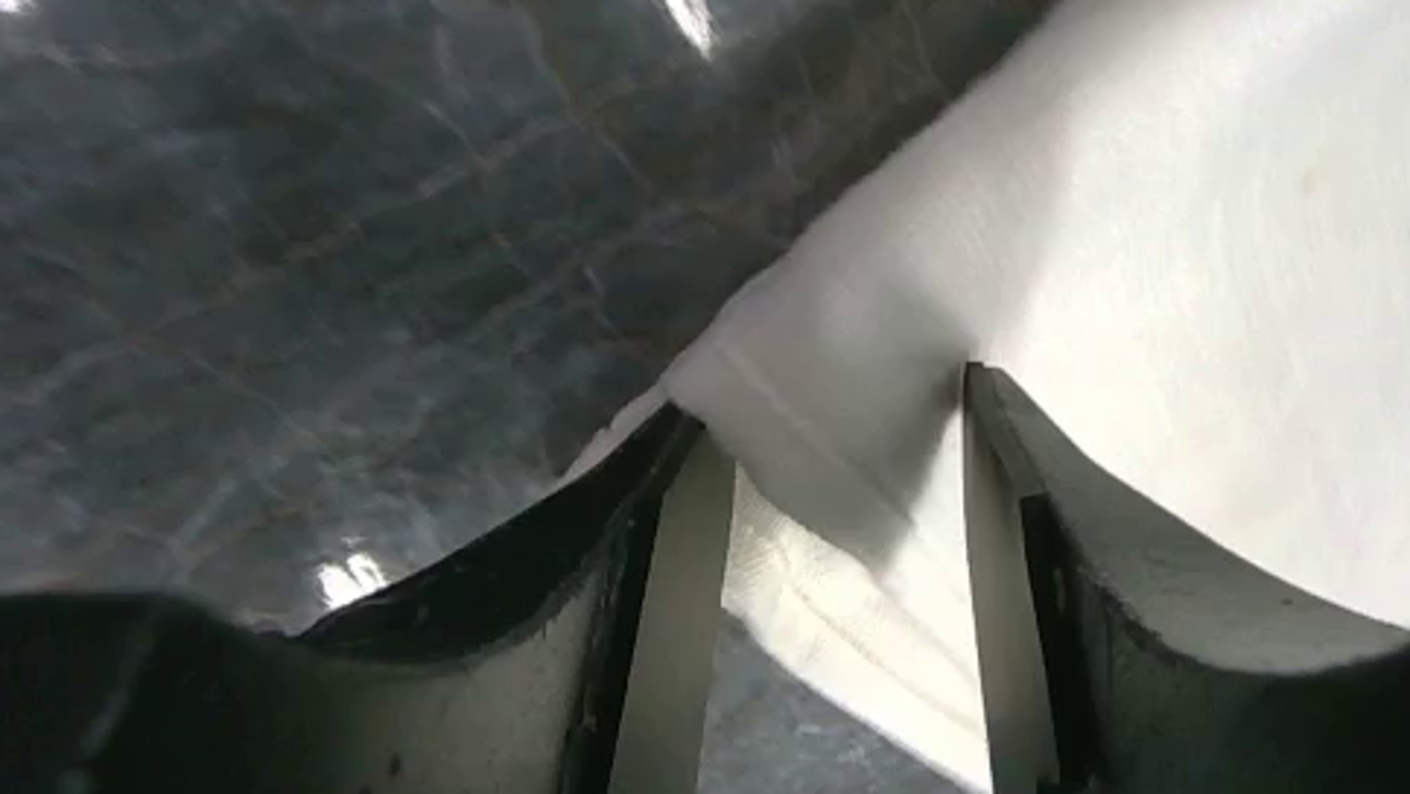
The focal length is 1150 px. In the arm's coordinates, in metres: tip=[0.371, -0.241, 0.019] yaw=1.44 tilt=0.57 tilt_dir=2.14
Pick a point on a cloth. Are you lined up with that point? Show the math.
Cloth: pixel (1320, 214)
Where the gripper would land: (831, 380)
Gap right in the image ≈ 0.087 m
Gap up in the image ≈ 0.003 m
Image right, in the arm's axes = (cos(yaw), sin(yaw)) = (cos(1.44), sin(1.44)) = (0.130, 0.991)
Image up, in the arm's axes = (-sin(yaw), cos(yaw)) = (-0.991, 0.130)
Move = gap right · image right + gap up · image up = 0.087 · (0.130, 0.991) + 0.003 · (-0.991, 0.130) = (0.008, 0.087) m
Target = tip + move = (0.371, -0.241) + (0.008, 0.087) = (0.379, -0.154) m
Length of the move = √(0.008² + 0.087²) = 0.087 m
Lined up (within 0.02 m)? 0.087 ≥ 0.02, so no
